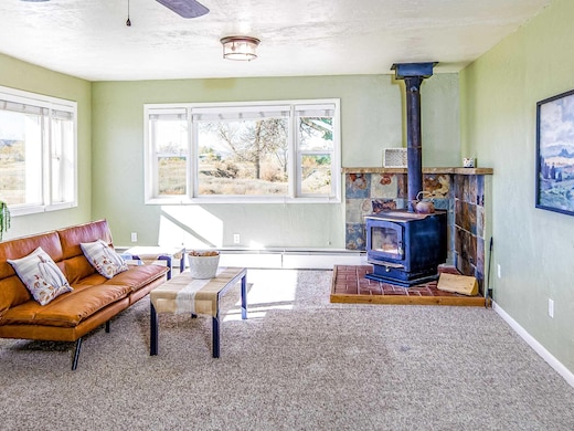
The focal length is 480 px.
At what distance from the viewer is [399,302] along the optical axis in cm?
470

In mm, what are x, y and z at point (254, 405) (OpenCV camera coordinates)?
(-183, 1063, 2681)

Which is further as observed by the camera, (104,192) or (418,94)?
(104,192)

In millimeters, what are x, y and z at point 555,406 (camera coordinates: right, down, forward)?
(1496, 1060, 2683)

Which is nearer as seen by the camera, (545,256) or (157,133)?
(545,256)

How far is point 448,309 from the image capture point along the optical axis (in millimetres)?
4541

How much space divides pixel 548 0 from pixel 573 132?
112 centimetres

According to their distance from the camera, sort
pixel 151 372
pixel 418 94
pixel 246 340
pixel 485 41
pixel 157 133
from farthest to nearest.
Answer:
pixel 157 133 > pixel 418 94 > pixel 485 41 > pixel 246 340 > pixel 151 372

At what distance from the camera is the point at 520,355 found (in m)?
3.43

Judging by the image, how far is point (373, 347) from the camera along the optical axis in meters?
3.56

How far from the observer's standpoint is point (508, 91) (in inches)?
166

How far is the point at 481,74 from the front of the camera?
16.7 ft

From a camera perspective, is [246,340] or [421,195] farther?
[421,195]

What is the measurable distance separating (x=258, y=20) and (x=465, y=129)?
3.25 meters

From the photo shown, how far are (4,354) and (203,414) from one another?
178 centimetres

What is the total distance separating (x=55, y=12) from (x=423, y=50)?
341cm

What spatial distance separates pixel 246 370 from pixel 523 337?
2202 millimetres

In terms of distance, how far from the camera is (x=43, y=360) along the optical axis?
3.28 m

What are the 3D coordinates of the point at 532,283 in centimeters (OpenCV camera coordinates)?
(186, 51, 365)

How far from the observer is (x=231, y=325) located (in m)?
4.04

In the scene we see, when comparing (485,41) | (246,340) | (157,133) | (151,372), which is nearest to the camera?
(151,372)

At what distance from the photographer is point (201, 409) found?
2628 mm

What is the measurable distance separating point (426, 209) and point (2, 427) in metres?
4.30
